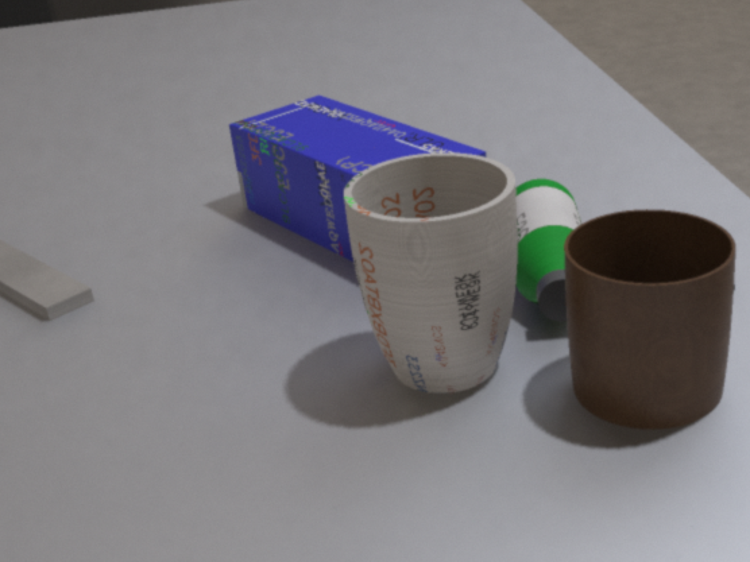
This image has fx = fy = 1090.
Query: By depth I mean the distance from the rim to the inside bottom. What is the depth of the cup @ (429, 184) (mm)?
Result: 118
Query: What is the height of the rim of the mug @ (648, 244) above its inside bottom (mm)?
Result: 89
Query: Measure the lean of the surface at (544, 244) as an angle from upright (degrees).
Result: 58
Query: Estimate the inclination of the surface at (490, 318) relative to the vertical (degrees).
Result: 9
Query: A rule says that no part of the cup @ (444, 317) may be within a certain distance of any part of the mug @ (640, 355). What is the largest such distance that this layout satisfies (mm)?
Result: 30
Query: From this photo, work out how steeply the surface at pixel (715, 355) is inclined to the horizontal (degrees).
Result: 88
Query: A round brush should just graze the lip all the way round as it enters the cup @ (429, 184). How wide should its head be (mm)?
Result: 88
